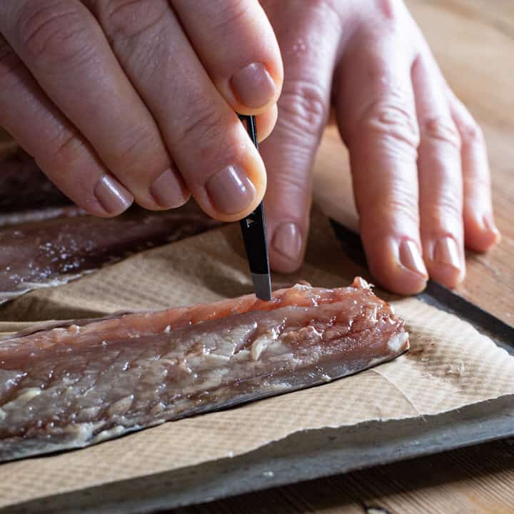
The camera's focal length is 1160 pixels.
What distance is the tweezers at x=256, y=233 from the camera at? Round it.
32 centimetres
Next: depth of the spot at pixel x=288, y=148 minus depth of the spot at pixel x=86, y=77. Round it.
9 centimetres
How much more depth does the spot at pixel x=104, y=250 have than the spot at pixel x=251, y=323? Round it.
6 centimetres
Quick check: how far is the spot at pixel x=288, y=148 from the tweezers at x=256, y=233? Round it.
7 centimetres
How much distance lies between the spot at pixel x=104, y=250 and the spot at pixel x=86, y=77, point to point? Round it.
9 centimetres
